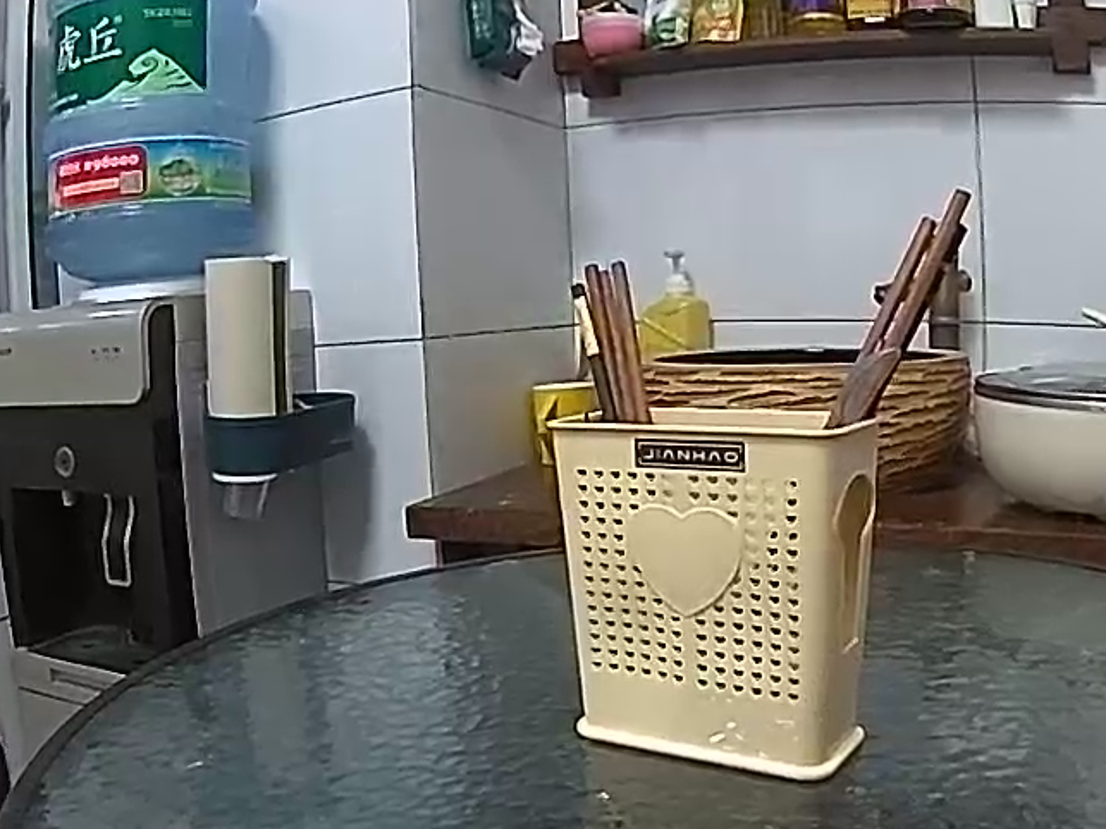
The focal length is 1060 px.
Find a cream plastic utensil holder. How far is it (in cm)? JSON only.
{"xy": [716, 528], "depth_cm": 45.3}
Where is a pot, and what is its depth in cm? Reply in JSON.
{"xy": [1079, 442], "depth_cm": 88.6}
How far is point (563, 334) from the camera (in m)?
1.503
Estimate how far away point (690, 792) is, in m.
0.460
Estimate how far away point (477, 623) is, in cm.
72.3
